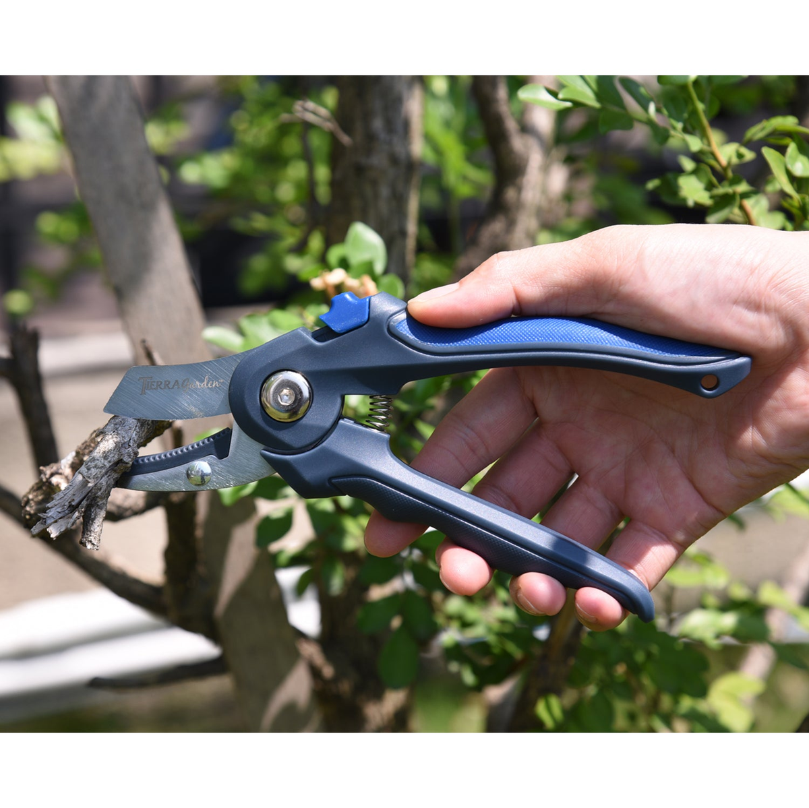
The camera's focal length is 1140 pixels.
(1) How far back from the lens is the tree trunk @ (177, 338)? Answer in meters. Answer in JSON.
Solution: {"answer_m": 0.452}
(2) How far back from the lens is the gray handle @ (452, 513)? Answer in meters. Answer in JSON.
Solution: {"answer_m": 0.357}
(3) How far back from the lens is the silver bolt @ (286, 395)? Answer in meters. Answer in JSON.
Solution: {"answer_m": 0.360}
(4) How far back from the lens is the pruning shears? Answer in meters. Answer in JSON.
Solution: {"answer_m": 0.363}
